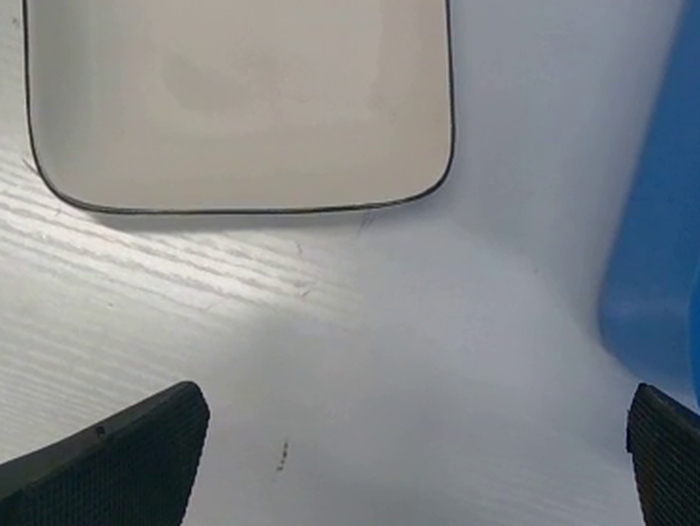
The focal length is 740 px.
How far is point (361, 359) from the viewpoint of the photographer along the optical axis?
1.013 ft

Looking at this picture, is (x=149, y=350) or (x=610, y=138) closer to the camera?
(x=149, y=350)

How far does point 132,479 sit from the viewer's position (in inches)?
4.58

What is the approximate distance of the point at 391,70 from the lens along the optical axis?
1.050ft

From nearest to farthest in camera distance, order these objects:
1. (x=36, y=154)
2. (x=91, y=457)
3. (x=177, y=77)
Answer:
(x=91, y=457) → (x=36, y=154) → (x=177, y=77)

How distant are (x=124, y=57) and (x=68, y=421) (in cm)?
14.4

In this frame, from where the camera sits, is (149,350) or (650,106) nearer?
(149,350)

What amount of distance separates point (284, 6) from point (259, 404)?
16.4 centimetres

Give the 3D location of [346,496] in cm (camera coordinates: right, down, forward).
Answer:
(-0.1, 9.7, 30.4)

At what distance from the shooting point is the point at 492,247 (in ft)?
1.046

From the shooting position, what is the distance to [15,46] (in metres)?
0.306

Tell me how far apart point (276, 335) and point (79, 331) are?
75 millimetres

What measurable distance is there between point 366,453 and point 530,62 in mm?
185

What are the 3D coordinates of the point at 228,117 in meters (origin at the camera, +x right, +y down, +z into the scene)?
(-0.048, -0.058, 0.311)

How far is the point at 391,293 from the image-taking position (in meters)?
0.312

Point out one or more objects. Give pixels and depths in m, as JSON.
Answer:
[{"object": "rounded-rectangle plate", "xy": [237, 29], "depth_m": 0.314}]

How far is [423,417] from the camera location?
309 mm

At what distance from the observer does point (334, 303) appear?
31.0 centimetres
